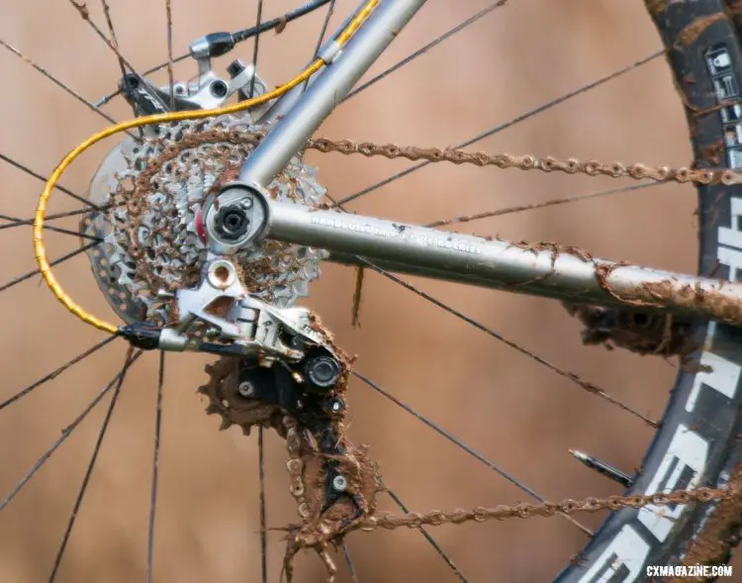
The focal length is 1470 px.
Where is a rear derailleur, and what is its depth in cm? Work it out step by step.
Location: (277, 395)
Edge pixels: (203, 267), (360, 520)
Size in pixels = sqrt((360 - 203)**2 + (520 - 267)**2) = 298 px
True size ~ 16.2 cm
Distance = focal length * true size / size in pixels = 1470 * 16.2 / 298 = 79.9 cm
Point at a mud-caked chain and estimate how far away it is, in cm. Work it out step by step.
Location: (542, 509)
Edge pixels: (355, 527), (732, 494)
Size in pixels = sqrt((732 - 355)**2 + (527 - 494)**2) = 378 px
True size ~ 20.6 cm
Distance = focal length * true size / size in pixels = 1470 * 20.6 / 378 = 80.1 cm
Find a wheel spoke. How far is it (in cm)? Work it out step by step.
Location: (509, 125)
Edge pixels: (339, 202), (663, 50)
Size in pixels = sqrt((663 - 339)**2 + (202 - 50)**2) = 358 px
True size ~ 21.8 cm
Distance = focal length * true size / size in pixels = 1470 * 21.8 / 358 = 89.5 cm
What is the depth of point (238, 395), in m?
0.819
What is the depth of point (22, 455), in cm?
105.5
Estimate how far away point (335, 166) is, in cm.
106.8
